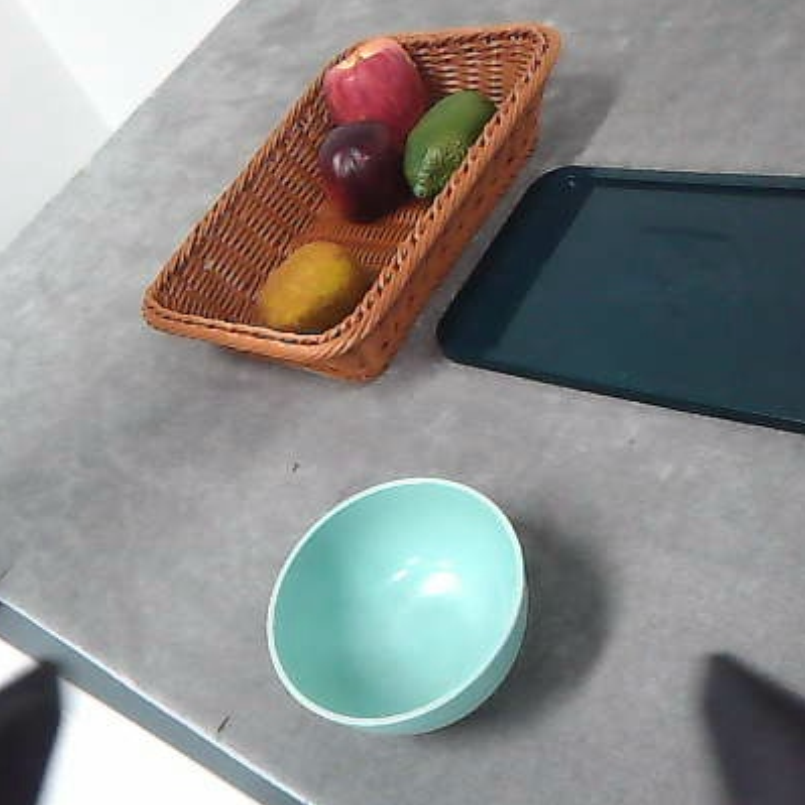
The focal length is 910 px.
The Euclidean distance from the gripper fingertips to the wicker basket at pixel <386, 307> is 405 millimetres.
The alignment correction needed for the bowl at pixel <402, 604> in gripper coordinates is 10 millimetres to the right and 154 millimetres down.
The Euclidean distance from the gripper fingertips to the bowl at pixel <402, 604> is 327 millimetres.
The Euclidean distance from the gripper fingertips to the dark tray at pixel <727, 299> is 419 millimetres.
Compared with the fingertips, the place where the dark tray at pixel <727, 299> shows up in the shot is higher.
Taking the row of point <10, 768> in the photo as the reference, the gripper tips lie above it.
